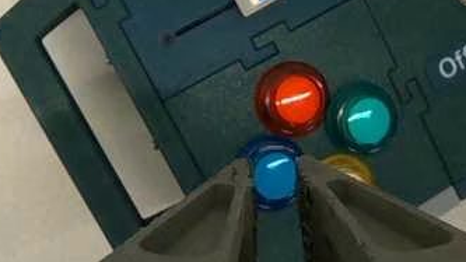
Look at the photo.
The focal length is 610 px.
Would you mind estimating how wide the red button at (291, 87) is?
roughly 30 millimetres
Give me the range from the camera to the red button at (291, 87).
roughly 257 millimetres
